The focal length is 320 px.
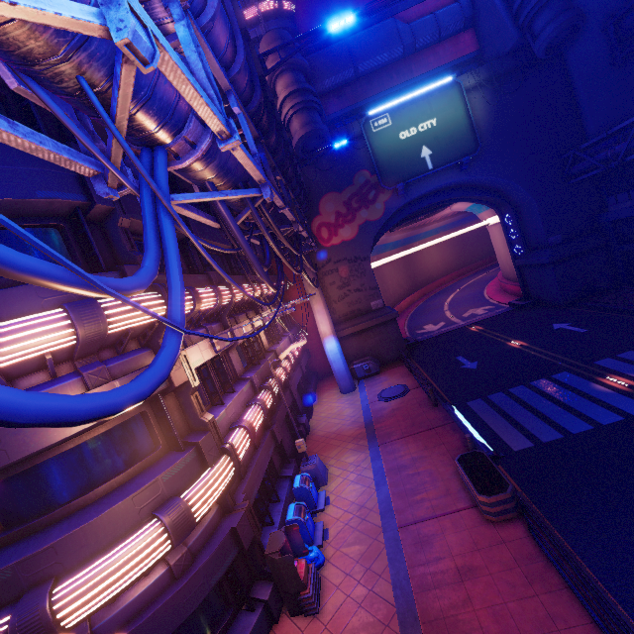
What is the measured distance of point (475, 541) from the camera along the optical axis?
8.72 metres

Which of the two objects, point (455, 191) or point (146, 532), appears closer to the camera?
point (146, 532)

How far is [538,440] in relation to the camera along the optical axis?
1181 cm

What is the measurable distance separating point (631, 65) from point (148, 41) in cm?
3136

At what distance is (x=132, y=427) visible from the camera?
24.8 ft

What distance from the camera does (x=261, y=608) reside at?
835 centimetres

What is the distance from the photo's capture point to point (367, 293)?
85.0ft

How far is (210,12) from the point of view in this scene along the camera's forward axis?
5715 millimetres

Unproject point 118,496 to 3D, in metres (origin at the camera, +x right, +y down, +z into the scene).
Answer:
(-4.16, 3.77, 6.64)

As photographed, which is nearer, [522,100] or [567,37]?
[567,37]

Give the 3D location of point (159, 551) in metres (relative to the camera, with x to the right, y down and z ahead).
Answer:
(-3.17, 4.73, 6.41)

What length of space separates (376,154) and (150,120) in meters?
23.0

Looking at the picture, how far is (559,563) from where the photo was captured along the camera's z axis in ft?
23.4

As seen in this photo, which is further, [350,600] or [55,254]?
[350,600]

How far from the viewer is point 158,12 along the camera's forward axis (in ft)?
17.7

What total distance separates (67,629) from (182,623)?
2830 millimetres

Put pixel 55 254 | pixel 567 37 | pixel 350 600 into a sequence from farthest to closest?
pixel 567 37, pixel 350 600, pixel 55 254

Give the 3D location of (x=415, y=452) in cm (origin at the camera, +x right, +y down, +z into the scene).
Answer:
(420, 576, 1349)

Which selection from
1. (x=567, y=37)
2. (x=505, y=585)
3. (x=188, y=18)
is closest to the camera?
(x=188, y=18)

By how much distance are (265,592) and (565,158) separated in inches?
1243

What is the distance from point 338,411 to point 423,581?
1241cm

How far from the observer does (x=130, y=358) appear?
25.2 ft

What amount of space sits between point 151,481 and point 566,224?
99.8 feet
